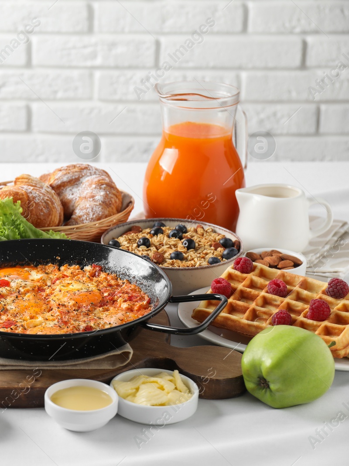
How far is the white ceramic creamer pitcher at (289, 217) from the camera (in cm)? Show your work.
Opposite edges: (238, 217), (332, 217)
True span ≈ 10.9 cm
Span in pixels = 332 − 238 = 94 px
Focal length ≈ 1460 px
Depth = focal length × true span ÷ span in pixels = 1460 × 10.9 ÷ 94 = 169.3 cm
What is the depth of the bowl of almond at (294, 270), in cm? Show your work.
Opposite edges: (246, 251), (306, 267)
True span ≈ 6.9 cm
Span in pixels = √((306 − 246)² + (267 − 251)²) = 62 px
Depth = focal length × true span ÷ span in pixels = 1460 × 6.9 ÷ 62 = 162.5 cm
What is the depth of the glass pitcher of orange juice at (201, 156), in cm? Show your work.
Opposite edges: (196, 81), (196, 220)
True span ≈ 16.7 cm
Span in pixels = 220 − 81 = 139 px
Depth = focal length × true span ÷ span in pixels = 1460 × 16.7 ÷ 139 = 175.4 cm
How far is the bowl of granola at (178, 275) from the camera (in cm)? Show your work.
Opposite edges: (101, 242), (242, 243)
True span ≈ 16.1 cm
Span in pixels = √((242 − 101)² + (243 − 242)²) = 141 px
Depth = focal length × true span ÷ span in pixels = 1460 × 16.1 ÷ 141 = 166.7 cm
